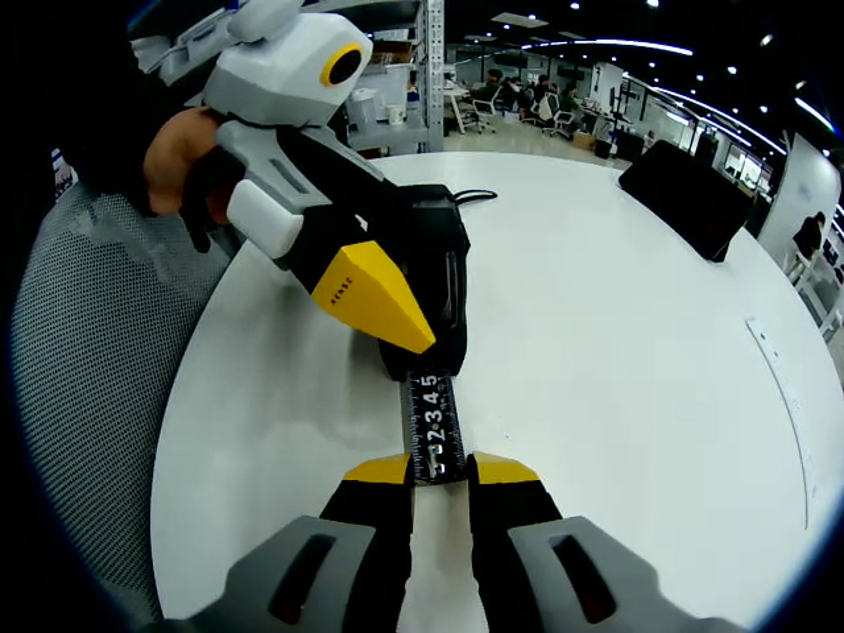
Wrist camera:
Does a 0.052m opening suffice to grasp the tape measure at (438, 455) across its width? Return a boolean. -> True
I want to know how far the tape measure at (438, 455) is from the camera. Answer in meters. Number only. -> 0.111
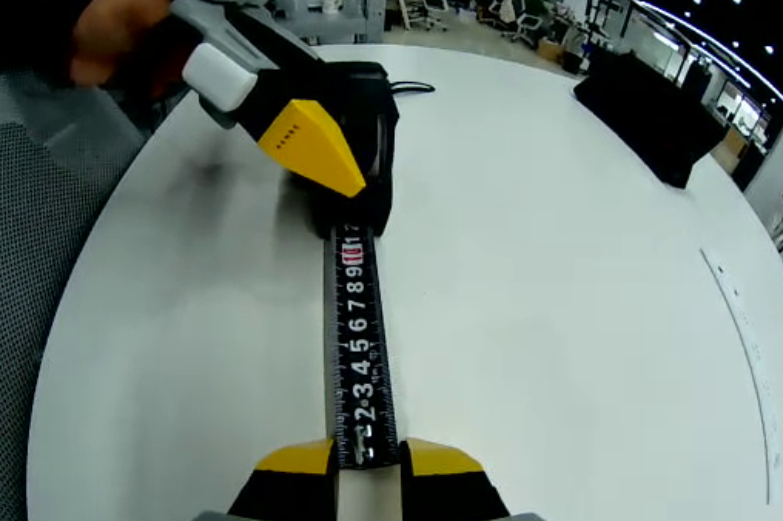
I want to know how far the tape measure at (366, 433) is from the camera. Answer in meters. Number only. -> 0.116
